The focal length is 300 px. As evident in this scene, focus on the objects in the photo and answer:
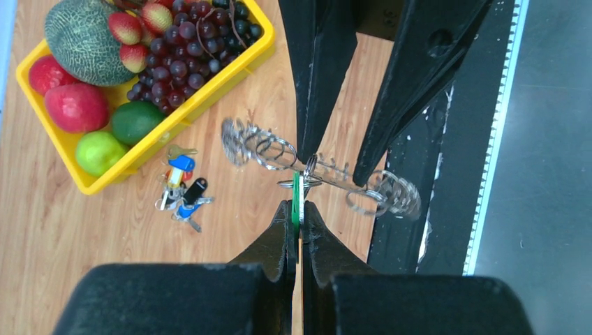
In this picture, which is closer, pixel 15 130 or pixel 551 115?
pixel 551 115

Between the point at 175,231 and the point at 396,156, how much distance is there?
357mm

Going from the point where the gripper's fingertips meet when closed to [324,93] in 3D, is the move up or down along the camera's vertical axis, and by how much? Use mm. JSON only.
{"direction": "up", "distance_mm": 54}

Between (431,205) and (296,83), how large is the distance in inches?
12.52

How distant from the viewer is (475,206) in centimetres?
37.8

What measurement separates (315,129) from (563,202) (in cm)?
37.3

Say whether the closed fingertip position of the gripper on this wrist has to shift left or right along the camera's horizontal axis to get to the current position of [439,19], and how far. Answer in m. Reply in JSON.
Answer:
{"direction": "right", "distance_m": 0.045}

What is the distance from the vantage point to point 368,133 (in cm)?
13.2

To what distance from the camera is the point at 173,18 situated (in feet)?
1.298

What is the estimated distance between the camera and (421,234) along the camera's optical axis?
0.393 m

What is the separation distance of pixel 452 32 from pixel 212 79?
1.228 feet

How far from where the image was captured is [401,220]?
1.313ft

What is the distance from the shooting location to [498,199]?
372mm

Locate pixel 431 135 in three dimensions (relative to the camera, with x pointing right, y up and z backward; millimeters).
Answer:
(169, 45, -392)

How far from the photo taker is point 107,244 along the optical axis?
0.511m

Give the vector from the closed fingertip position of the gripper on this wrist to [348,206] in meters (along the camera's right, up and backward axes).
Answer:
(0.066, -0.033, -0.266)

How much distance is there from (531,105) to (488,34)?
0.336ft

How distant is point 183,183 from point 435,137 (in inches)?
14.75

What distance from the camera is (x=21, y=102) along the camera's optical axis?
1.827 feet

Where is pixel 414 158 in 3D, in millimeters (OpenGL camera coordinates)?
(148, 15, -397)

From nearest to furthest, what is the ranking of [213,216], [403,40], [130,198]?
[403,40] < [213,216] < [130,198]

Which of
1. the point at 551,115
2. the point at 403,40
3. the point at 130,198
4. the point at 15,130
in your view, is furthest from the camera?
the point at 15,130

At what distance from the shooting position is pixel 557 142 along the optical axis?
1.172ft

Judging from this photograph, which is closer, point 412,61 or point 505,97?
point 412,61

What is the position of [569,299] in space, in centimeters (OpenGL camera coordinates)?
(31.8, -15.3, -35.5)

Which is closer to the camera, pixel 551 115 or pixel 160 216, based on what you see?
pixel 551 115

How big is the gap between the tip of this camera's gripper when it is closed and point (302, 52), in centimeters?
7.1
